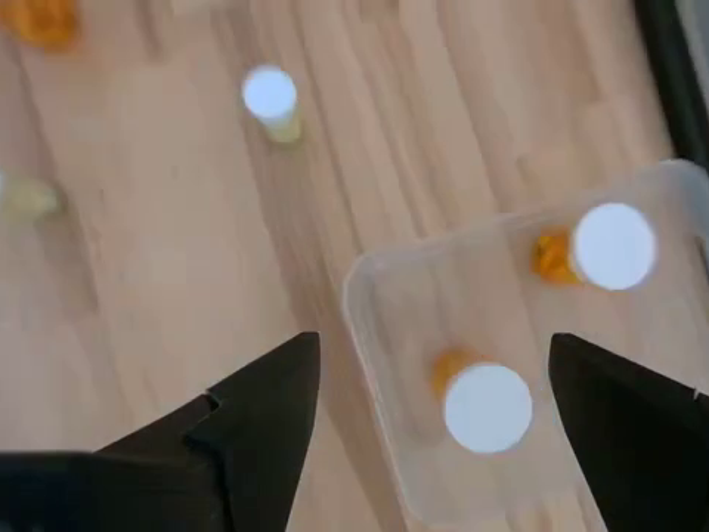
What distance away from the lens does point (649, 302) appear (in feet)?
1.012

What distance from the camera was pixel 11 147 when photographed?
1.003 feet

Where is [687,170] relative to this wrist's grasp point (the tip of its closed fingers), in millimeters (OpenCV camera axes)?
(149, -68, 121)

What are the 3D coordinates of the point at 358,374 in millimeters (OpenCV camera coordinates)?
(3, 69, 306)

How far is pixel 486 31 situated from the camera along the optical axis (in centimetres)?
31.2

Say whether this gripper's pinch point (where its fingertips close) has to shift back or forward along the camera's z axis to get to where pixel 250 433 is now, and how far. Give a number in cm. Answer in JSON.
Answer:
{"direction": "back", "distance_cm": 3.9}

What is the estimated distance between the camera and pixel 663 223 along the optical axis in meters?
0.312

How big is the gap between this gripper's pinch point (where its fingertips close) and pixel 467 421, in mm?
146

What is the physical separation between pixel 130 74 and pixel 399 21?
172 millimetres

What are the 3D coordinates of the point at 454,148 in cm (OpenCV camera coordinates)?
(6.6, -7.7, 30.9)

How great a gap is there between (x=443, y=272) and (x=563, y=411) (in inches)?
8.42

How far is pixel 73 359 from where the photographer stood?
30.3 centimetres

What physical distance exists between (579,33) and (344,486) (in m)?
0.338

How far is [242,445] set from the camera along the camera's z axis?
66 millimetres

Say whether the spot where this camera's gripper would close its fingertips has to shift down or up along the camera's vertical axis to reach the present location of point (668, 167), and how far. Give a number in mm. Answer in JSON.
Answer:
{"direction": "up", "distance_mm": 71}

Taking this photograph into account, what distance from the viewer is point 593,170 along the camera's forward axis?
0.311 metres

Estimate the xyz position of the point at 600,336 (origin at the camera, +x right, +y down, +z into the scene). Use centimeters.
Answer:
(16.6, 4.7, 30.8)

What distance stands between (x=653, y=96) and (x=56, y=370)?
42.5 centimetres

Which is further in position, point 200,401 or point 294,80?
point 294,80

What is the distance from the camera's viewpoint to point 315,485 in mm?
304

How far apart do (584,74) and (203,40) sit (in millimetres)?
250

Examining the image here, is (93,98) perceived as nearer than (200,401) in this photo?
No

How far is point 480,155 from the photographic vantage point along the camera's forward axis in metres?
0.310

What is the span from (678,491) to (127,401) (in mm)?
306

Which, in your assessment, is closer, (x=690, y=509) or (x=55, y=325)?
(x=690, y=509)
